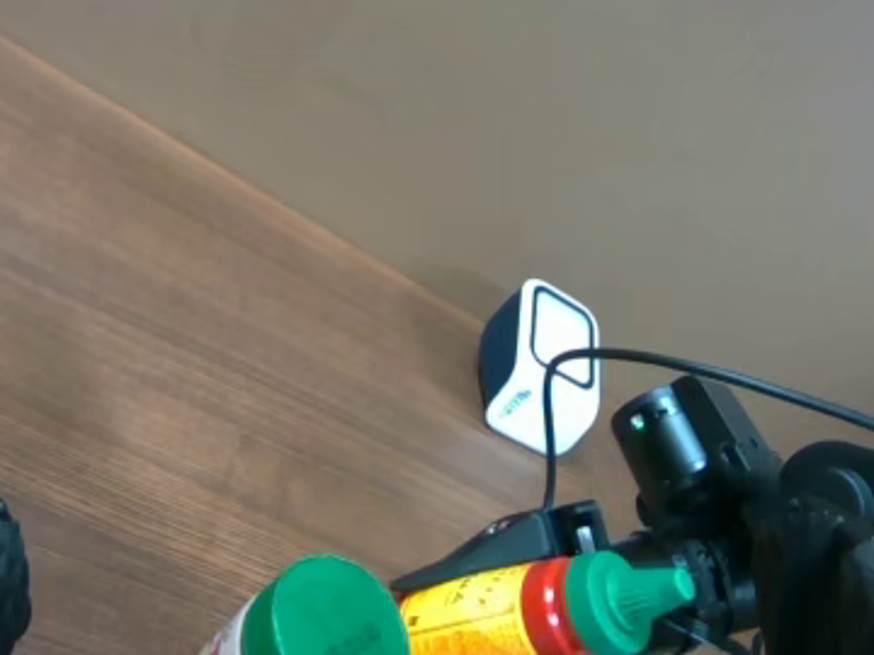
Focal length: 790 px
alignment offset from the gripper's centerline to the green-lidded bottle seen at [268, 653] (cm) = left 4, then down 12
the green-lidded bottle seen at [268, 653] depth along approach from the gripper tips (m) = 0.07
